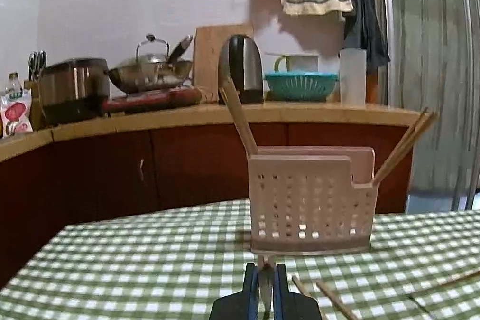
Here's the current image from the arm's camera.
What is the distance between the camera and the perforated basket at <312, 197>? 39.1 centimetres
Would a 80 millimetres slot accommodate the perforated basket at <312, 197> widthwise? no
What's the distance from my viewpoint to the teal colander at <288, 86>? 98.5 centimetres
